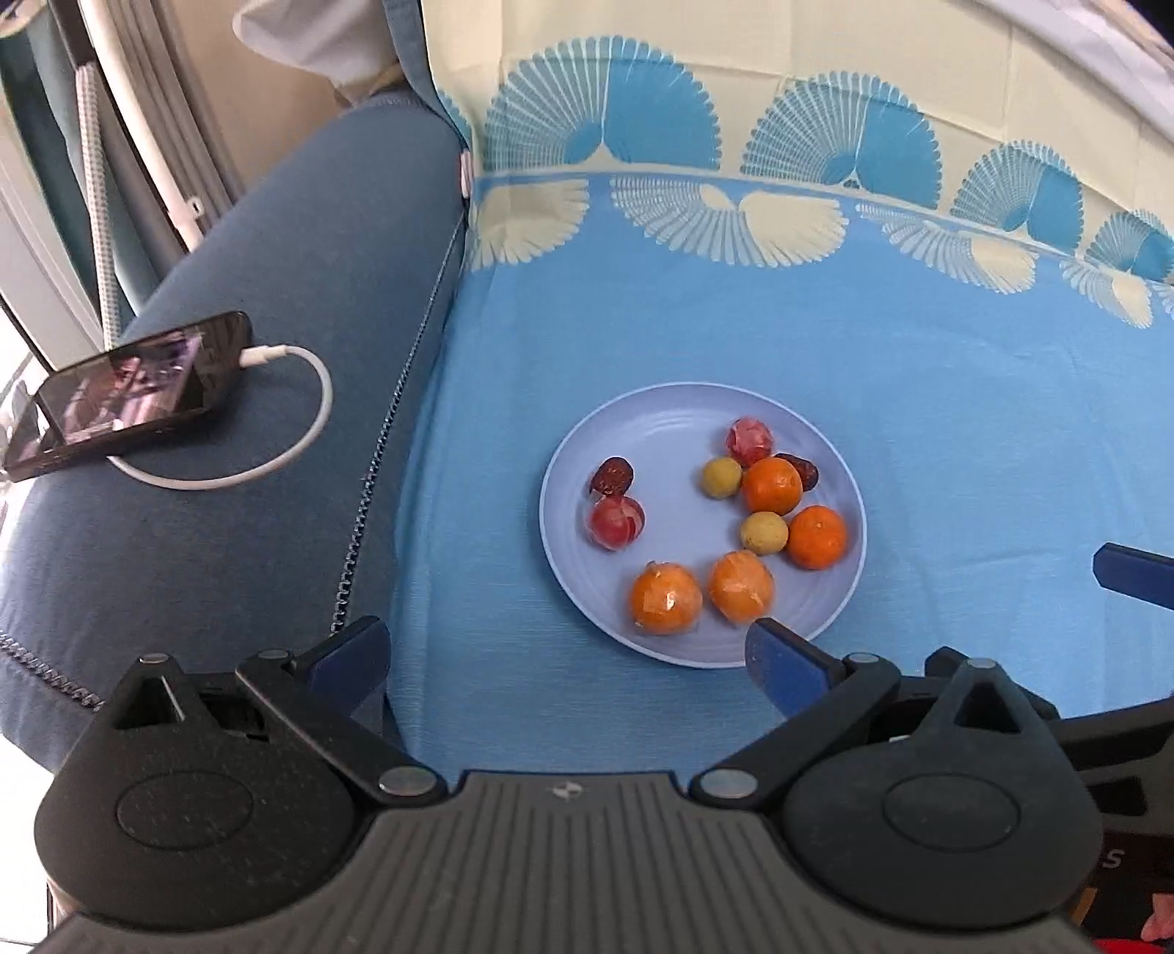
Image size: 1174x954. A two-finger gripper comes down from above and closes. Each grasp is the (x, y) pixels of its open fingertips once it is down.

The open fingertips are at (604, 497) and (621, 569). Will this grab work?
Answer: Yes

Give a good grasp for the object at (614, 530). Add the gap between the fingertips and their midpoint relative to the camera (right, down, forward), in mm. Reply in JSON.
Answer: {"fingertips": [[571, 536], [661, 532]], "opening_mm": 53, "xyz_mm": [26, 27, 322]}

